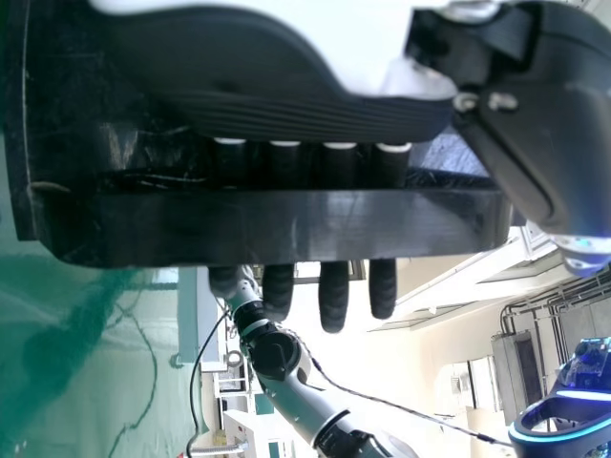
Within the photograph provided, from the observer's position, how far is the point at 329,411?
1.248 feet

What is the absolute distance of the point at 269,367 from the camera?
444 mm

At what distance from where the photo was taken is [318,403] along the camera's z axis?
15.54 inches

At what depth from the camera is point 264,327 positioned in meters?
0.482

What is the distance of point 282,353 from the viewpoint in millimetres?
451
